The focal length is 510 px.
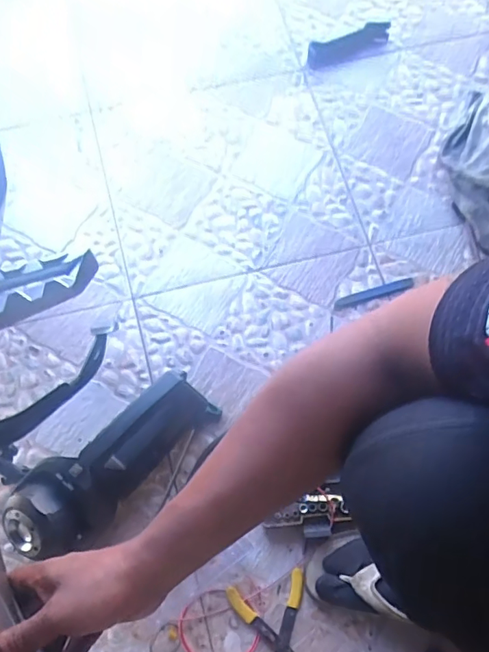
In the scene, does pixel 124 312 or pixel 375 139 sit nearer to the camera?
pixel 124 312

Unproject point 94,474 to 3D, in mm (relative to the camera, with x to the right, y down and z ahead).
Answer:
(-190, 189, 609)

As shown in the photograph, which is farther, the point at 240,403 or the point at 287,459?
the point at 240,403

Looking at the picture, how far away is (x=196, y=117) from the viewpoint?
3.423 ft

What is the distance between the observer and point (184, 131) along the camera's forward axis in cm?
102.5

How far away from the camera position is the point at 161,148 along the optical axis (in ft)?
3.314

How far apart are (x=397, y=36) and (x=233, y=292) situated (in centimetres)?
64.9

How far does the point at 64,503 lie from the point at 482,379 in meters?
0.504

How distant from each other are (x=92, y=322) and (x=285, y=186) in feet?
1.347

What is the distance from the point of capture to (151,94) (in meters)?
1.086

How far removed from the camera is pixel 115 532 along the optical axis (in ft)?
2.105

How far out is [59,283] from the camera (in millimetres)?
320

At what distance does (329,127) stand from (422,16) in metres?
0.313

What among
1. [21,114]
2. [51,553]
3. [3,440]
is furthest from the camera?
[21,114]

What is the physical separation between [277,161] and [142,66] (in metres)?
0.334

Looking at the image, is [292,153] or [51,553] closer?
[51,553]

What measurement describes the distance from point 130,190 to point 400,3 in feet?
2.216

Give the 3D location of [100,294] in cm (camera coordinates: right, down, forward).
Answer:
(-23.2, -3.5, 86.1)

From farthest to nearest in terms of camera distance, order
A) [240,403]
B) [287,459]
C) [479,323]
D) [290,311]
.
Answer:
[290,311]
[240,403]
[287,459]
[479,323]

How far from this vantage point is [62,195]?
0.987m

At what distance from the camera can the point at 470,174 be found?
948 mm

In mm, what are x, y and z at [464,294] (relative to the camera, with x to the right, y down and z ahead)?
(122, -13, 293)

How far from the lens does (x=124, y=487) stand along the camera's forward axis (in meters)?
0.653
